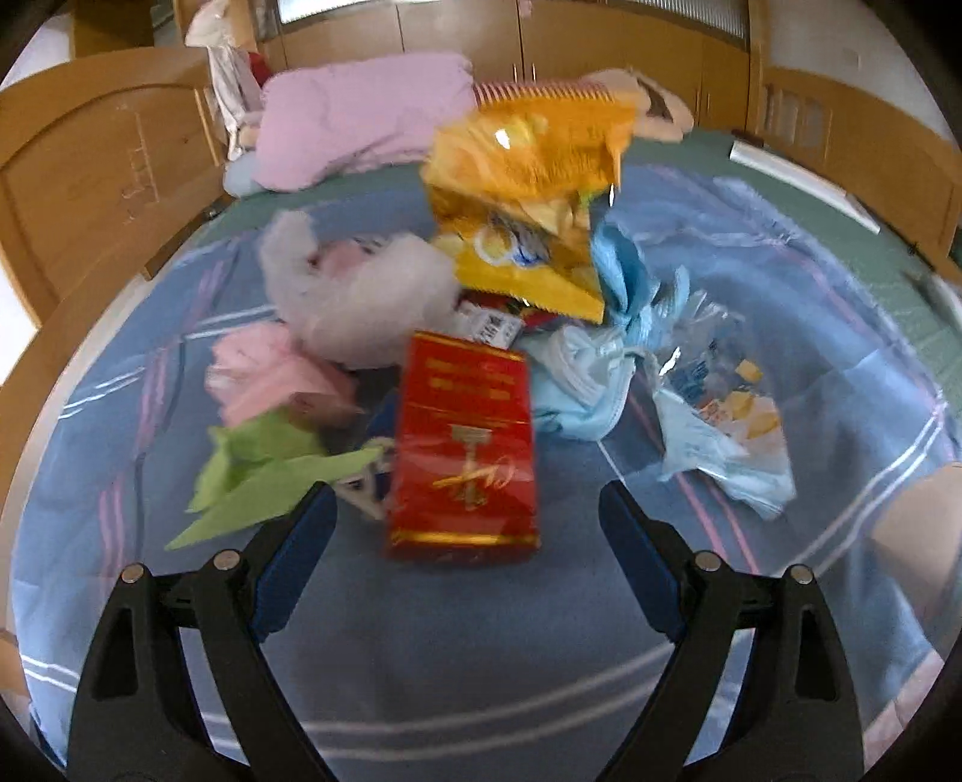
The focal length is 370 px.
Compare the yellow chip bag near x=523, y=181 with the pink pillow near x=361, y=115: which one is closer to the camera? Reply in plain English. Looking at the yellow chip bag near x=523, y=181 and the pink pillow near x=361, y=115, what sits nearer the lens is the yellow chip bag.
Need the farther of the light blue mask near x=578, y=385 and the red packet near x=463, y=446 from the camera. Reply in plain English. Looking at the light blue mask near x=578, y=385 and the red packet near x=463, y=446, the one further back is the light blue mask.
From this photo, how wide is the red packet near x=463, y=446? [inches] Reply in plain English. A gripper closing on the red packet near x=463, y=446 needs an opening of about 2.2 in.
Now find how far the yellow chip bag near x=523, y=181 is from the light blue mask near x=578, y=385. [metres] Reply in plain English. From the light blue mask near x=578, y=385 to the yellow chip bag near x=523, y=181 it is 0.104 m.
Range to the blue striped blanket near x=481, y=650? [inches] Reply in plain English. From where the picture was taken, the blue striped blanket near x=481, y=650 is about 4.7 in away.
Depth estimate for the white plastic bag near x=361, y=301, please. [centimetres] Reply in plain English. In camera coordinates, the white plastic bag near x=361, y=301 has a depth of 14.6 cm.
